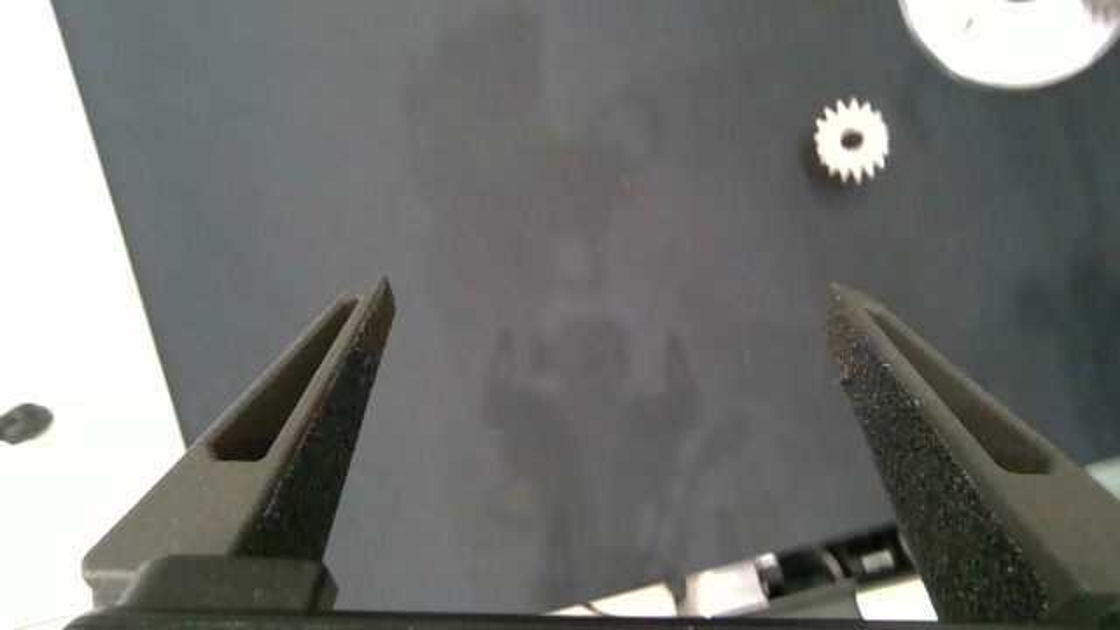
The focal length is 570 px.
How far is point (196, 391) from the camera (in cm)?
36.3
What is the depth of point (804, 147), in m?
0.35
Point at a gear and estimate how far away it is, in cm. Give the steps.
Pixel: (853, 139)
Edge pixels: (851, 98), (851, 177)
Size in the image = 177 - 98 = 79 px
Real size ≈ 4.6 cm
Depth = focal length × real size / size in the image = 570 × 4.6 / 79 = 33.2 cm
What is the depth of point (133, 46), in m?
0.36
